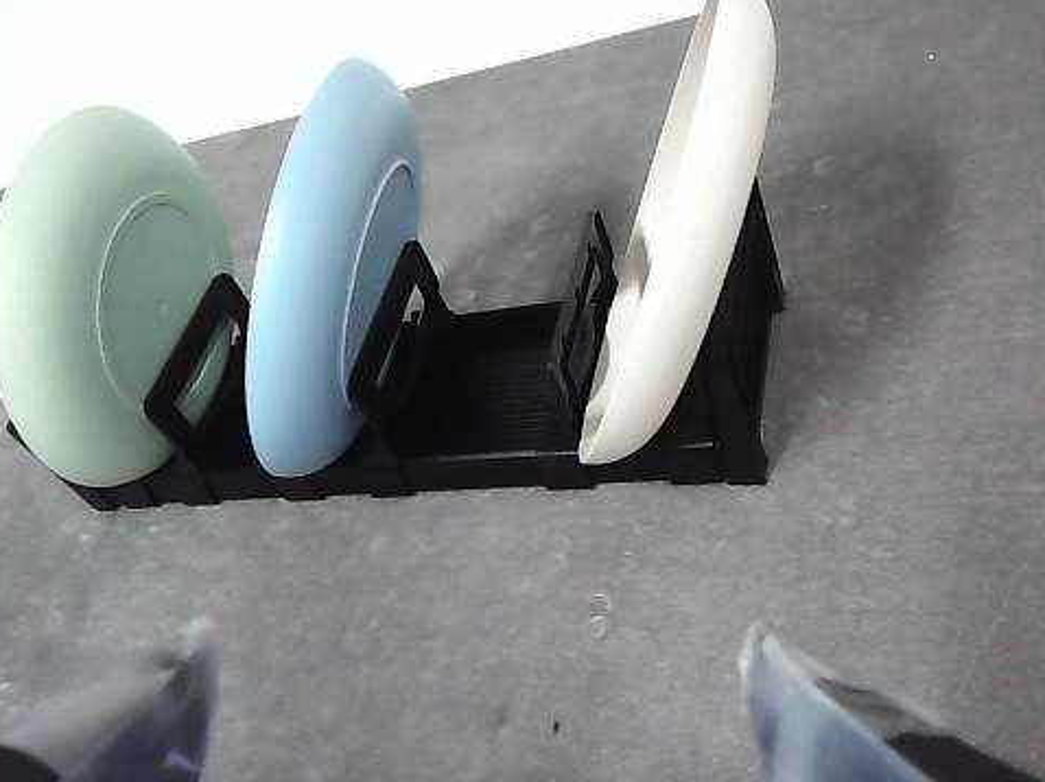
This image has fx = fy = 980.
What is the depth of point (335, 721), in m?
0.438
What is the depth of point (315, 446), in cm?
45.4
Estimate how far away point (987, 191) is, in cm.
48.4
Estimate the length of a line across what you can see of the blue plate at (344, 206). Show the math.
Real size ≈ 18.7 cm
Opposite edges: (269, 473), (385, 74)
Size in pixels = √((385 − 269)² + (473 − 74)²) = 416 px
